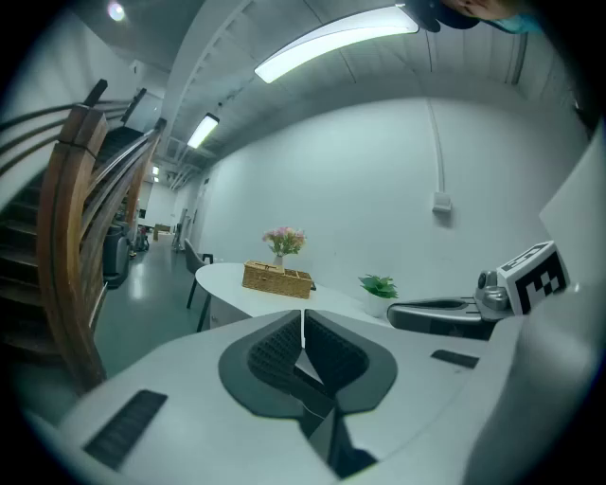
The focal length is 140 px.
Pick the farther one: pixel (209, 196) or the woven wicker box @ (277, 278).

pixel (209, 196)

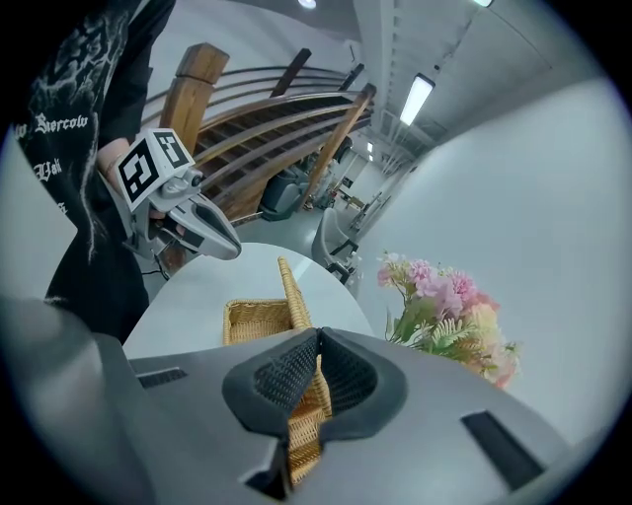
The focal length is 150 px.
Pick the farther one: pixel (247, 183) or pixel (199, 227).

pixel (247, 183)

